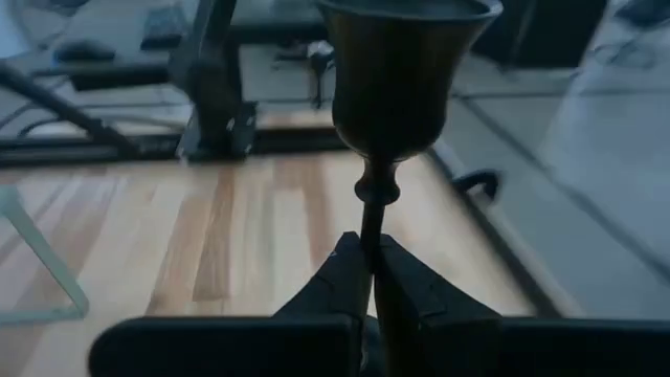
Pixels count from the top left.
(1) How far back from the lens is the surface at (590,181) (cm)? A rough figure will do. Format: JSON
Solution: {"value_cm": 212}
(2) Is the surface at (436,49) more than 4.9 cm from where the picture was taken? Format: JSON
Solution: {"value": true}
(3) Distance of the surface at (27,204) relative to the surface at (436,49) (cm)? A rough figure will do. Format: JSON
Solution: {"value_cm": 61}
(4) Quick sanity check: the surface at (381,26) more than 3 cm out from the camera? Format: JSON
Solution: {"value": true}
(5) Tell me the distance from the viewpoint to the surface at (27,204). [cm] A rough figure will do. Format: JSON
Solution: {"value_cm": 47}
